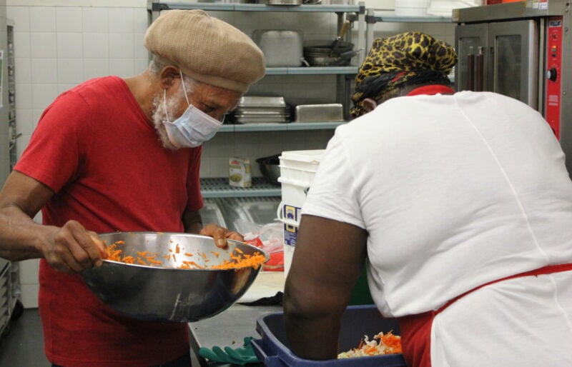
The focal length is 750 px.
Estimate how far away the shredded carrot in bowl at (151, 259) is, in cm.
180.9
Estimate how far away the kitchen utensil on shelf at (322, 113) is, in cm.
521.5
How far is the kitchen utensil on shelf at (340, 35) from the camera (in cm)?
509.8
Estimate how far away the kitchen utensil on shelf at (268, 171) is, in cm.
528.5
